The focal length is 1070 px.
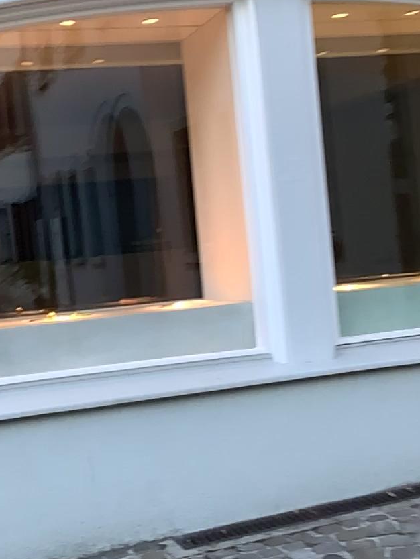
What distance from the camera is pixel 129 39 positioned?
12.9ft

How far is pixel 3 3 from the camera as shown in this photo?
132 inches

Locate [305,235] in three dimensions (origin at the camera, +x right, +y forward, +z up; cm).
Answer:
(34, 381, 16)

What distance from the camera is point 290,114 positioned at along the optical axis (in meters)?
3.81

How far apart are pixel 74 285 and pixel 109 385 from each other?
0.41 meters

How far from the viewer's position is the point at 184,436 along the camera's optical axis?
3.62 metres

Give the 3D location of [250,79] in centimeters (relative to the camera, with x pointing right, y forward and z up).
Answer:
(14, 377, 71)

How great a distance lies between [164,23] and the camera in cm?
384

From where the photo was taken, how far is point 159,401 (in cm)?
357

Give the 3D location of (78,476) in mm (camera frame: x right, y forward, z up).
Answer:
(-423, 3485, -635)

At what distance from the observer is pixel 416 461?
388 cm

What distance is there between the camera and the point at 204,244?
411 cm

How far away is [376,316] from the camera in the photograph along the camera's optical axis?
4.06 metres
